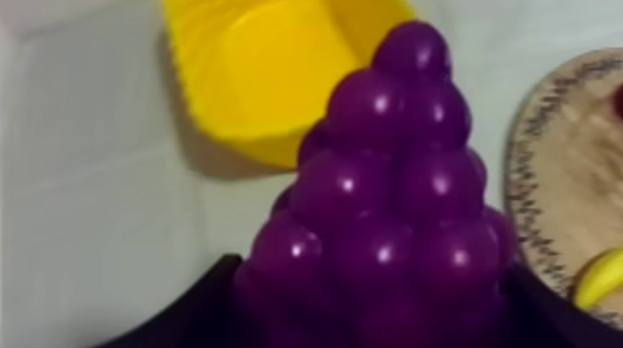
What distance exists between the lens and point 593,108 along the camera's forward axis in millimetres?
443

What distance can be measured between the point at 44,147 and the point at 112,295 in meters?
0.205

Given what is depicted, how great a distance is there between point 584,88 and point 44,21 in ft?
2.198

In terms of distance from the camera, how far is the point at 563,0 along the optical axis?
1.643ft

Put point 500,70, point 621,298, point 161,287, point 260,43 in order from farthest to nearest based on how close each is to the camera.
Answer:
point 260,43 → point 500,70 → point 161,287 → point 621,298

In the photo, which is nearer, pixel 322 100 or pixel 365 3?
pixel 365 3

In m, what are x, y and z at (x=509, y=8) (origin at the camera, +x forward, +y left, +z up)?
(0.506, -0.218, 0.185)

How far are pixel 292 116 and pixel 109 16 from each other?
30.1 cm

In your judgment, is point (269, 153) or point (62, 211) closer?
point (269, 153)

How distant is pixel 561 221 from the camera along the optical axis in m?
0.407

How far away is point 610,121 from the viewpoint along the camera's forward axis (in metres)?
0.437

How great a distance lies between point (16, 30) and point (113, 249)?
0.369m

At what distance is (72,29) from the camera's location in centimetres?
59.5

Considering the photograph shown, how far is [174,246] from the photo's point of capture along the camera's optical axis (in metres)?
0.462

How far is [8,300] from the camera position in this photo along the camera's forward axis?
18.37 inches

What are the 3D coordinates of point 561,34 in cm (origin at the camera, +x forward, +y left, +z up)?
(48.6, -27.1, 15.4)

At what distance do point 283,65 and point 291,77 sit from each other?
18mm

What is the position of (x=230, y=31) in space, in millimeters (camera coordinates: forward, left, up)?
(536, 91, 156)

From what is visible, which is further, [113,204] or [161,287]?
[113,204]

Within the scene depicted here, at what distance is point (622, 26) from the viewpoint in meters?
0.479

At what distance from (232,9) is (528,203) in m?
0.365

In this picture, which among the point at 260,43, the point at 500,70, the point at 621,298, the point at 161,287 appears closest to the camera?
the point at 621,298

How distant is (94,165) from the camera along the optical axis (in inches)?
20.04
